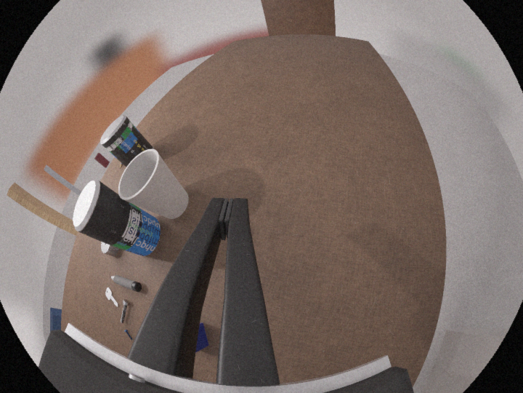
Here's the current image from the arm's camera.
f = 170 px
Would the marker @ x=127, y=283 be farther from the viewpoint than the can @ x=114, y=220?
Yes.
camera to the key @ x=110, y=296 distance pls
About 7.4 in.
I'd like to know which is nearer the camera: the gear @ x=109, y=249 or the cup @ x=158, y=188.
The cup.
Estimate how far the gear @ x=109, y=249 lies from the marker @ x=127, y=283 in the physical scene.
About 3.1 in.
